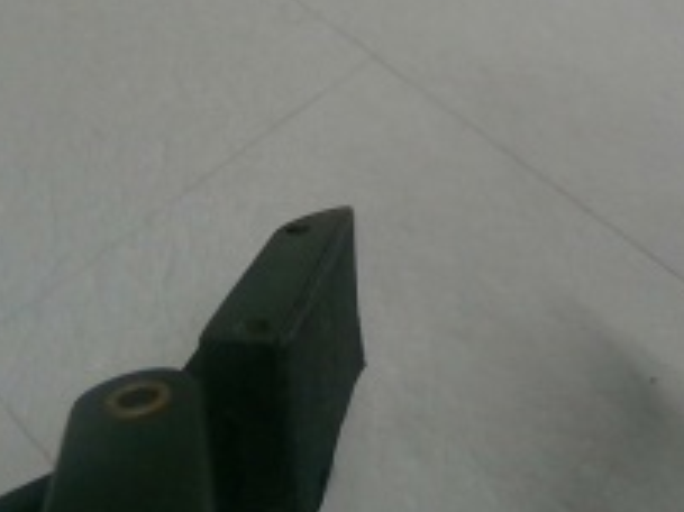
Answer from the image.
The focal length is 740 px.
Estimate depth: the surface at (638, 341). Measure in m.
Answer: 0.120 m
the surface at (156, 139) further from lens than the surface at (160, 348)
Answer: yes
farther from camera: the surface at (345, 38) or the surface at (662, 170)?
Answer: the surface at (345, 38)
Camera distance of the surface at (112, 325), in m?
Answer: 0.131 m
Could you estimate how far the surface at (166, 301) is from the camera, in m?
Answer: 0.133 m
